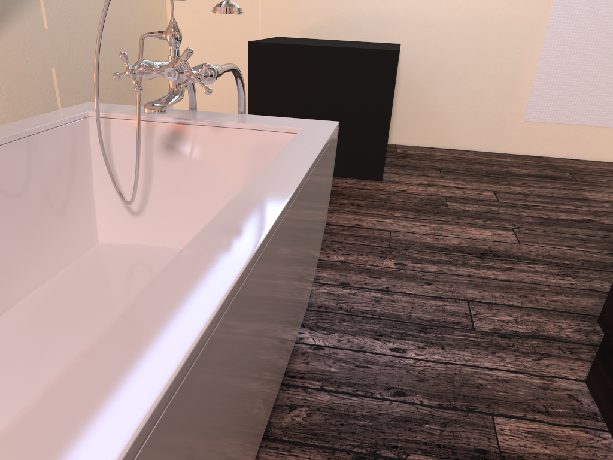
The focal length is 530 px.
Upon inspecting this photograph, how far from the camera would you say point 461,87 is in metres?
4.05

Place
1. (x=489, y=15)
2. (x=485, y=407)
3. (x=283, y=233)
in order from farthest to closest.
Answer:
(x=489, y=15) > (x=485, y=407) > (x=283, y=233)

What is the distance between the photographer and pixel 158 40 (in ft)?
13.5

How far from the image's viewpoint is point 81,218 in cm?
152

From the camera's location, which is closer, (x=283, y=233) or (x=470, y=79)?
(x=283, y=233)

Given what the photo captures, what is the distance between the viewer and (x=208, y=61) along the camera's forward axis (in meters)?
4.30

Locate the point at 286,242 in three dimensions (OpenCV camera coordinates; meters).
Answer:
(-0.04, -0.01, 0.93)

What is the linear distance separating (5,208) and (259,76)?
221 cm

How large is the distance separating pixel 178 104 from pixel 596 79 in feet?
10.7

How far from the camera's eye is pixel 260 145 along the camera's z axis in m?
1.49

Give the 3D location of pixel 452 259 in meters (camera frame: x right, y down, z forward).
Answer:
(0.63, 0.04, 2.30)

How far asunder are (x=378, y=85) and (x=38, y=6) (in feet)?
6.08

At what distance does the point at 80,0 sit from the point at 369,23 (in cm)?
201

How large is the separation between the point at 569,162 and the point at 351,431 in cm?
346

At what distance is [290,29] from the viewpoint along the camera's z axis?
13.4 feet

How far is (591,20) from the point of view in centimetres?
373

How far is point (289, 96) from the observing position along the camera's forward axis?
320 cm

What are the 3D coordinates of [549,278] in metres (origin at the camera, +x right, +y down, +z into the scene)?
(1.00, 0.11, 2.18)

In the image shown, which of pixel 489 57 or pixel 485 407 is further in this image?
pixel 489 57

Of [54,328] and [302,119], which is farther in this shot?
[302,119]

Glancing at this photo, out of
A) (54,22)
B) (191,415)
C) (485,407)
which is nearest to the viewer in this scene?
(191,415)

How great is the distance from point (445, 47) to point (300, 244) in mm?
3391

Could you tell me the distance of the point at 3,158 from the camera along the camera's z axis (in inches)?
47.6
